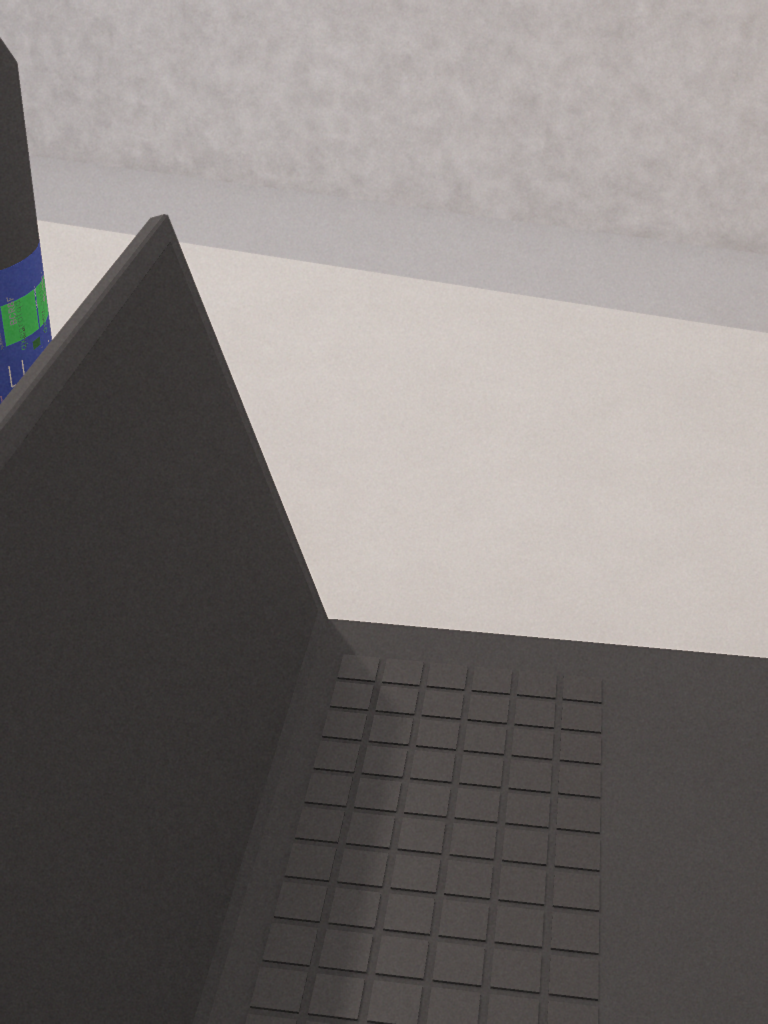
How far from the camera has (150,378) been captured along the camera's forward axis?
50.1 cm

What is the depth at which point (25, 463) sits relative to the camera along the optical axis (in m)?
0.406

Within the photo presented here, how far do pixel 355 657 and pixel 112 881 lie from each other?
217 mm

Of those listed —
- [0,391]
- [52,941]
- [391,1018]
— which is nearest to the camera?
[52,941]

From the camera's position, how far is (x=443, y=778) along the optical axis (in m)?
0.546

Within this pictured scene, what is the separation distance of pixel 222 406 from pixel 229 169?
11.927 ft

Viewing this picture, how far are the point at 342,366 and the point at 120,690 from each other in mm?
474

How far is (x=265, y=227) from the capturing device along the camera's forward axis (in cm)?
376.3

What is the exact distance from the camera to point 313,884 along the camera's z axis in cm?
50.0

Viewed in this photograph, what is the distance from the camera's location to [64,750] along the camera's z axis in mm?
397

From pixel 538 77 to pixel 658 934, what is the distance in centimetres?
338.7

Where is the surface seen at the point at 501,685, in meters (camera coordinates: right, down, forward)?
(0.049, 0.073, 0.595)

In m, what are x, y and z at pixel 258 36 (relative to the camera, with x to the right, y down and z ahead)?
(-0.340, -1.287, 3.822)

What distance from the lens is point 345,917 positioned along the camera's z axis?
19.13 inches

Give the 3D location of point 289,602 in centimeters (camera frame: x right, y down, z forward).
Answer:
(-4.0, 3.8, 59.3)

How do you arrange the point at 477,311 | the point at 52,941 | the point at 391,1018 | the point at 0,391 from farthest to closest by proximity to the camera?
the point at 477,311, the point at 0,391, the point at 391,1018, the point at 52,941

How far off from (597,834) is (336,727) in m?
0.114

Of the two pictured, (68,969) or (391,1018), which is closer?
(68,969)

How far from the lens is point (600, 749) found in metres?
0.561

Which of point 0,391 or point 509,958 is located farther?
point 0,391

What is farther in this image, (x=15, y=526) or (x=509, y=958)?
(x=509, y=958)

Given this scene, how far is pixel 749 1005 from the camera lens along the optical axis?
1.501 feet

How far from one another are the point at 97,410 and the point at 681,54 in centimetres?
330.1
